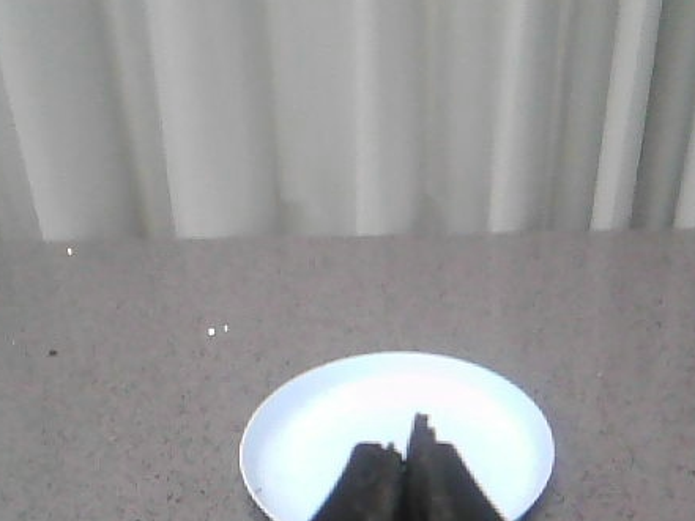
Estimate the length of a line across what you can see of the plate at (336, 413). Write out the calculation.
Actual span ≈ 18.4 cm
Edges: (240, 449), (550, 432)
Span in pixels = √((550 − 240)² + (449 − 432)²) = 310 px
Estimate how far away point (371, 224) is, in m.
0.77
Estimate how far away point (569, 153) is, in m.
0.75
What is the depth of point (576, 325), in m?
0.61
